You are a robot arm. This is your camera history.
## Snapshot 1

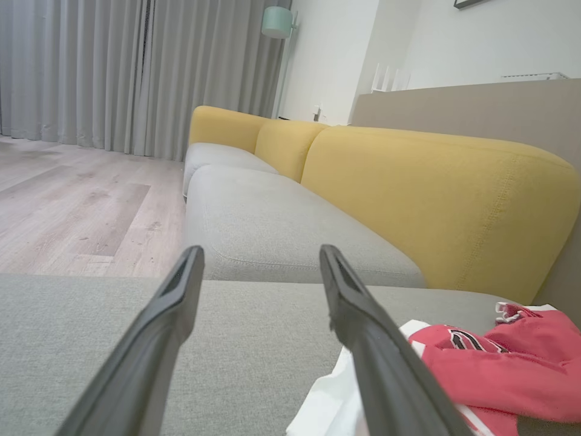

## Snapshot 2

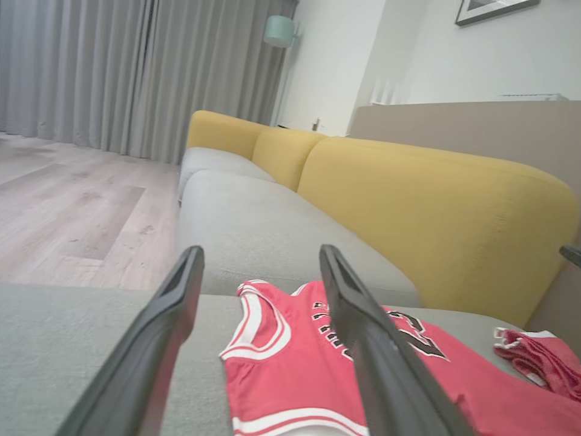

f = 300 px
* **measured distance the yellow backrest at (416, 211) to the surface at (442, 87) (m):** 1.09
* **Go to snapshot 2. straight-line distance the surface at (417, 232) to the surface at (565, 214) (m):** 0.32
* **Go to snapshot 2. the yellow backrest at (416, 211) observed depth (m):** 0.87
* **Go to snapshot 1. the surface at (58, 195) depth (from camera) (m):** 1.53
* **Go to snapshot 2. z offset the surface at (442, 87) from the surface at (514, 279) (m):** 0.89
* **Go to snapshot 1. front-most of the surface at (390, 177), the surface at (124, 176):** surface at (390, 177)
